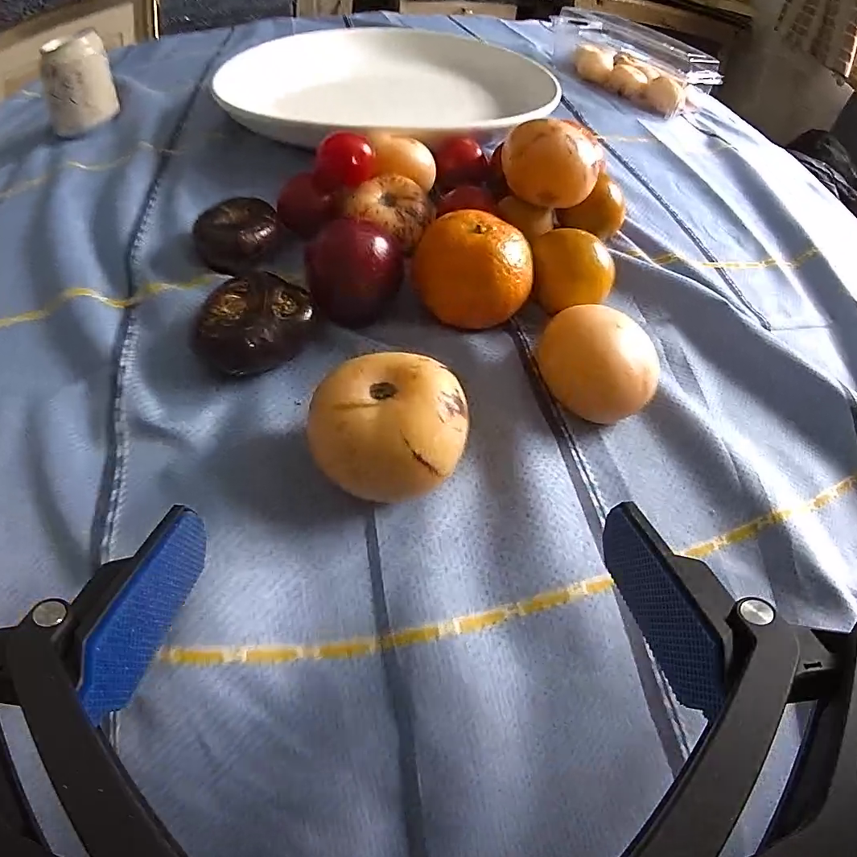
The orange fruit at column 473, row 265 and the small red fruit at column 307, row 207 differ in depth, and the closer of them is the orange fruit.
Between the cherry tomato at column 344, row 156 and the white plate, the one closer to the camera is the cherry tomato.
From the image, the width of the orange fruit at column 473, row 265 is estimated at 4.5 cm.
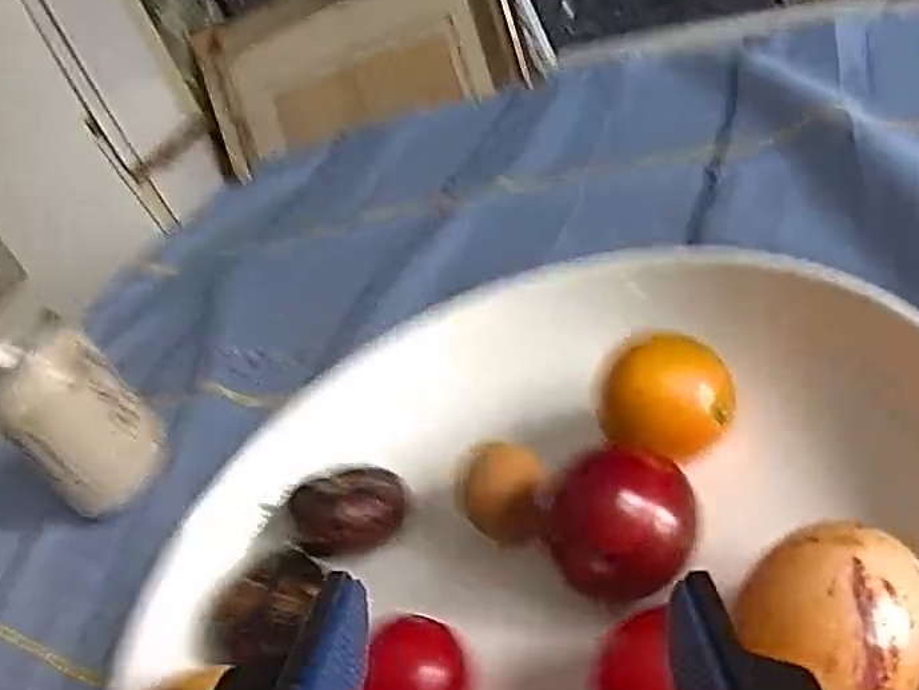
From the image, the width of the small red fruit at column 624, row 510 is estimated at 3.5 cm.
